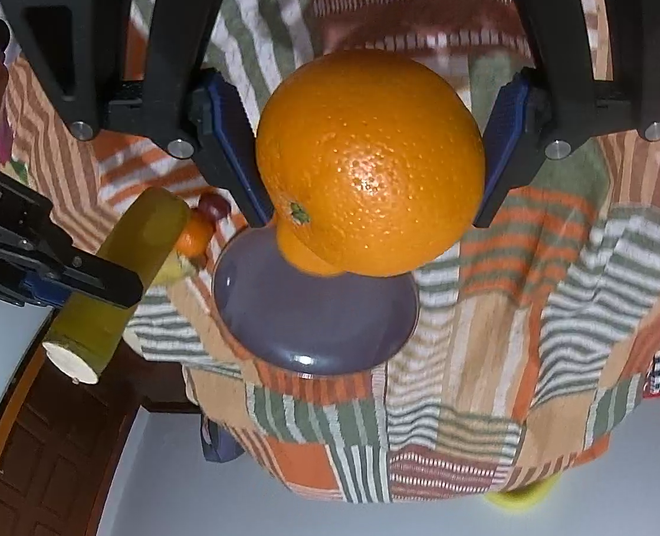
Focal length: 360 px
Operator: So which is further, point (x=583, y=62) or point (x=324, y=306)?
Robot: point (x=324, y=306)
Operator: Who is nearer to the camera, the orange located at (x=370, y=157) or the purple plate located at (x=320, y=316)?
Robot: the orange
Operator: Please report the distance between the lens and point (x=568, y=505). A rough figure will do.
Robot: 0.83 metres
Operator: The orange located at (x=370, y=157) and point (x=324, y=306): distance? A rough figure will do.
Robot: 0.28 metres
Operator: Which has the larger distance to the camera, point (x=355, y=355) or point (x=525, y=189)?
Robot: point (x=355, y=355)
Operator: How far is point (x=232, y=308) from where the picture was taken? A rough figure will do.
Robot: 0.35 metres
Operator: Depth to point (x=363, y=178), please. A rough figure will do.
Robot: 0.08 metres
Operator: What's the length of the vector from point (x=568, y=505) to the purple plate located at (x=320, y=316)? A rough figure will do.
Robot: 1.20 metres
